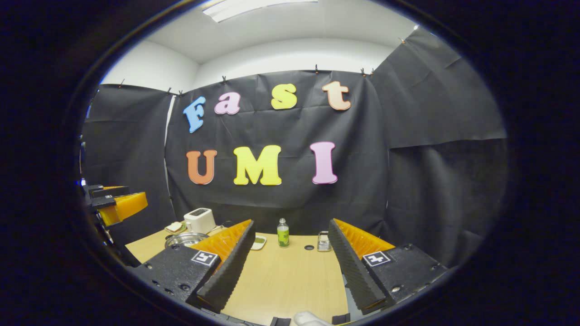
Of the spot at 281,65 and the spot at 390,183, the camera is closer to the spot at 390,183.
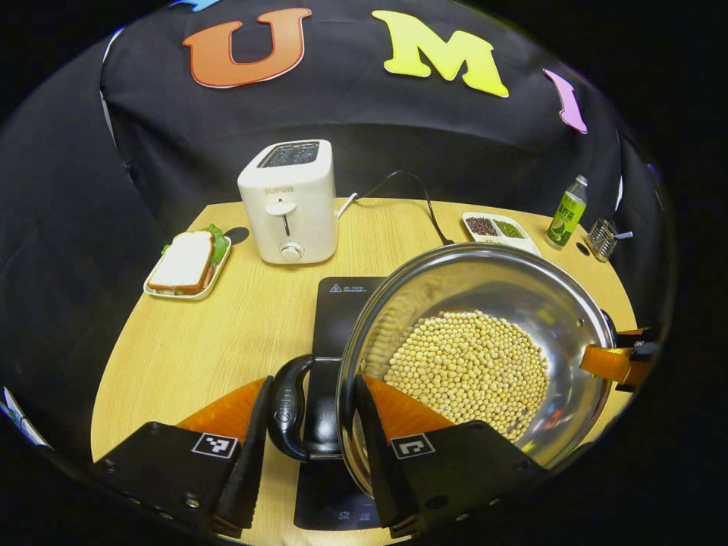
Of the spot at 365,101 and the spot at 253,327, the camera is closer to the spot at 253,327.
